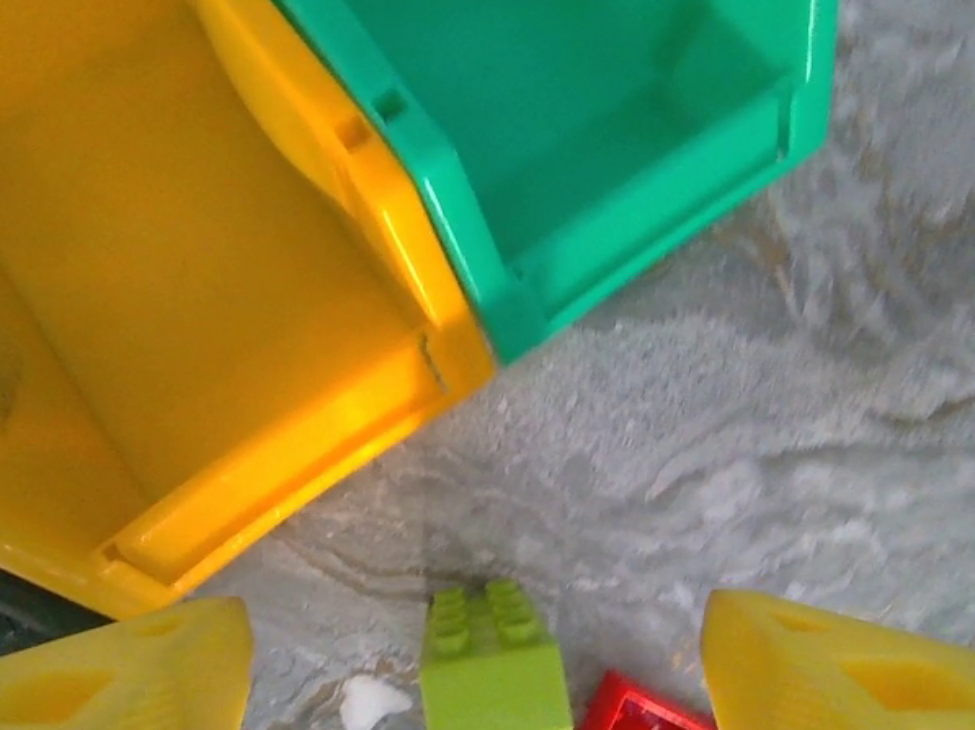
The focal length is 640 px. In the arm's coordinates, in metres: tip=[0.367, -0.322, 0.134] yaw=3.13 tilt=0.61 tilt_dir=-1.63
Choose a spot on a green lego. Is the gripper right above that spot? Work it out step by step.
Green lego: at (494, 680)
Spot straight below the gripper: (461, 555)
Gap right in the image: about 0.006 m
Gap up in the image: about -0.020 m
Image right, in the arm's axes = (cos(yaw), sin(yaw)) = (cos(3.13), sin(3.13)) = (-1.000, 0.012)
Image up, in the arm's axes = (-sin(yaw), cos(yaw)) = (-0.012, -1.000)
Move = gap right * image right + gap up * image up = 0.006 * (-1.000, 0.012) + (-0.020) * (-0.012, -1.000) = (-0.006, 0.020) m
Goal = tip + move = (0.367, -0.322) + (-0.006, 0.020) = (0.361, -0.302) m
Distance to move = sqrt((-0.006)^2 + 0.020^2) = 0.021 m
Lined up (within 0.02 m)? 0.021 >= 0.02, so no
